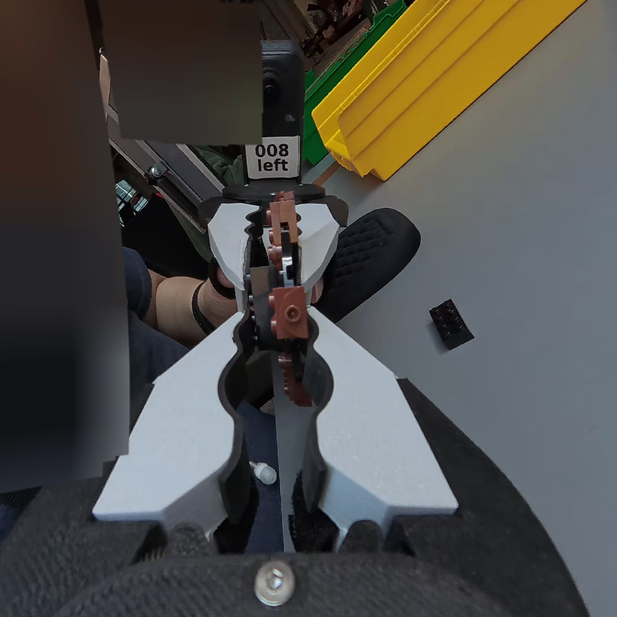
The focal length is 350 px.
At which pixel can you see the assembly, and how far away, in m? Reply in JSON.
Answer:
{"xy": [290, 316], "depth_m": 0.112}

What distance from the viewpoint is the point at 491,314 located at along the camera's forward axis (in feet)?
0.73

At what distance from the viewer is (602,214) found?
0.22m

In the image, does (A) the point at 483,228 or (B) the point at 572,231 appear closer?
(B) the point at 572,231

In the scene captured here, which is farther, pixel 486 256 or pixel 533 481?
pixel 486 256

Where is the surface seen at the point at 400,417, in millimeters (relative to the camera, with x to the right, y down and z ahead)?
(21, 26, 82)

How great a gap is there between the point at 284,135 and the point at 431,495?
0.25 m

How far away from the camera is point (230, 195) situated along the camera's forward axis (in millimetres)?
240

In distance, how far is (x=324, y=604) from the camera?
1.75 inches

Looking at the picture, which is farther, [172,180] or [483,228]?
[172,180]

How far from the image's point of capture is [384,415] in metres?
0.08

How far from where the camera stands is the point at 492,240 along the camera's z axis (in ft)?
0.88

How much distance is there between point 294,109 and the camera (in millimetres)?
243

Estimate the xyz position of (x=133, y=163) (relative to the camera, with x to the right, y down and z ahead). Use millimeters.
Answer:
(-392, -316, 775)

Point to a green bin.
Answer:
(351, 64)

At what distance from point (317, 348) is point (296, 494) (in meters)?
0.16

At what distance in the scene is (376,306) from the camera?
30.8 cm

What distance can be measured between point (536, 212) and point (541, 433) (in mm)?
161

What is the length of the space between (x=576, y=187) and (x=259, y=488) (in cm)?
29.2
